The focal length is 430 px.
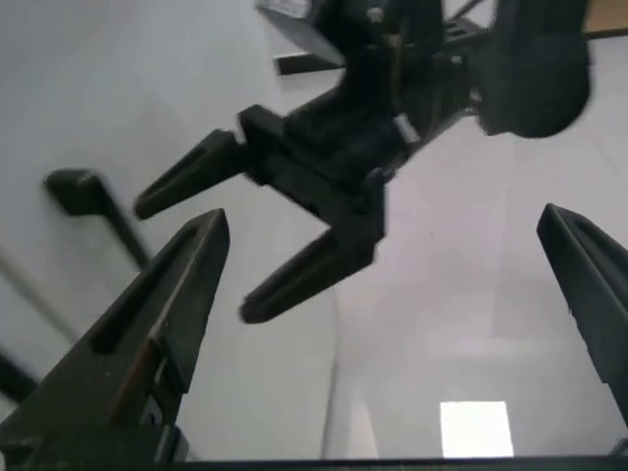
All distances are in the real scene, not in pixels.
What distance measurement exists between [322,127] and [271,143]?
3.3 cm

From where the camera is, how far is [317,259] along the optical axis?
0.632ft

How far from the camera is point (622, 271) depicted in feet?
0.280

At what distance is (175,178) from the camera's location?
0.742 feet

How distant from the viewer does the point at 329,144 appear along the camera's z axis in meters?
0.207

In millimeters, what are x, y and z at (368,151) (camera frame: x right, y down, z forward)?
(26, -41, 207)

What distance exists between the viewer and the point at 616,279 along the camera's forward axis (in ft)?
0.270

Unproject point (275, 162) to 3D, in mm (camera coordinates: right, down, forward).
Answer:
(-21, -39, 237)

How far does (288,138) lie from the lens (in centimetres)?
22.1

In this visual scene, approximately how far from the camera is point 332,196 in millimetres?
214

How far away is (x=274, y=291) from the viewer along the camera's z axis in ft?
0.625

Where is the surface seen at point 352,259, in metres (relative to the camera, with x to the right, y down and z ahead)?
(0.018, 0.011, 0.197)

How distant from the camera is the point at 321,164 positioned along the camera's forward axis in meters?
0.210
